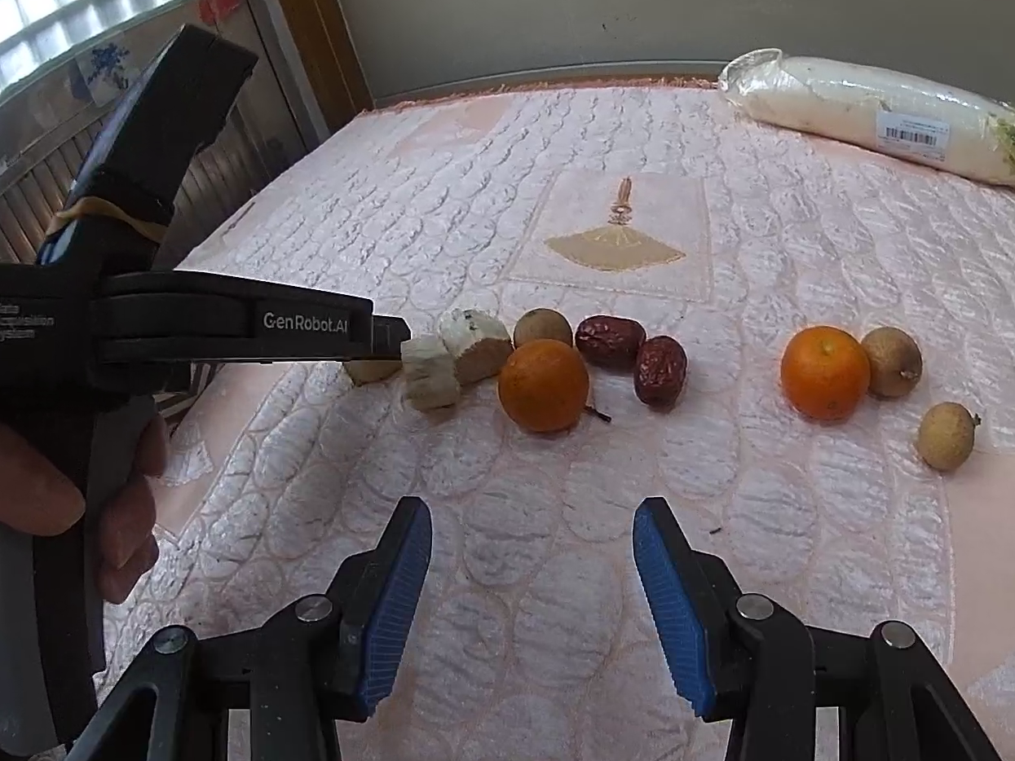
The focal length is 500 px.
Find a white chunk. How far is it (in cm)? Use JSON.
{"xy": [477, 340], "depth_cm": 19.2}
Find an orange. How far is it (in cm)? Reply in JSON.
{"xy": [545, 376], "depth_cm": 16.8}
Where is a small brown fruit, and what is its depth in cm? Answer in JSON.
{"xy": [893, 354], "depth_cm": 14.7}
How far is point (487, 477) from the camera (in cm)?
17.8
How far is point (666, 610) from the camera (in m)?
0.090
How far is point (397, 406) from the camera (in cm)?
21.1
